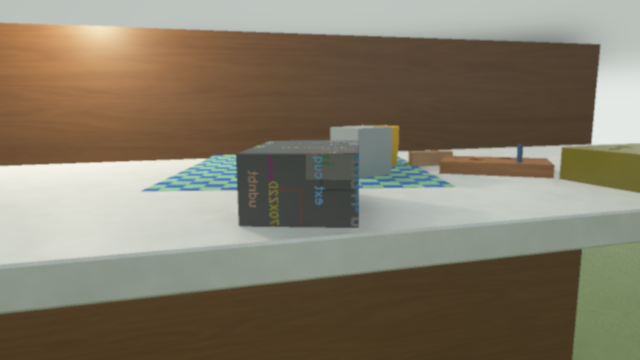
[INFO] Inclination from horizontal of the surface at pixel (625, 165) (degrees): 90
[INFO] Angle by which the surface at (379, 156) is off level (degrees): 90
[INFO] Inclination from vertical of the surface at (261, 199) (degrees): 0
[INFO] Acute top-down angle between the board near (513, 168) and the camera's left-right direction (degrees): 21
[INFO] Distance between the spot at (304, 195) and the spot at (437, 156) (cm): 37.8
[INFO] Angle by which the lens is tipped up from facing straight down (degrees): 81
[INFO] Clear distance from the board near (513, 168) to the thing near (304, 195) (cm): 17.7
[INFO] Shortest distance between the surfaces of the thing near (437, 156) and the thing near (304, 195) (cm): 22.3
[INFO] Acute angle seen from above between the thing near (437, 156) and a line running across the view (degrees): 9
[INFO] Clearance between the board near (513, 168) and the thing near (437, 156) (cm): 0.6
